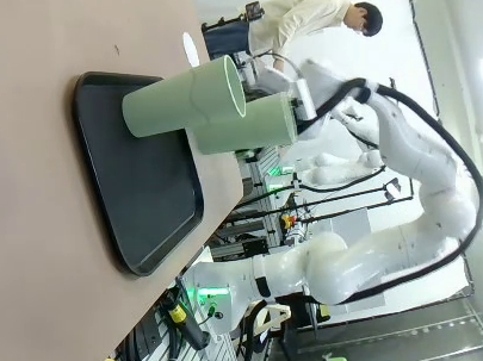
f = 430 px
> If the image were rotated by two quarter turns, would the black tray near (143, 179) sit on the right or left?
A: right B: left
A
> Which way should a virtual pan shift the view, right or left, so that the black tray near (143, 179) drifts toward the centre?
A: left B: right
A
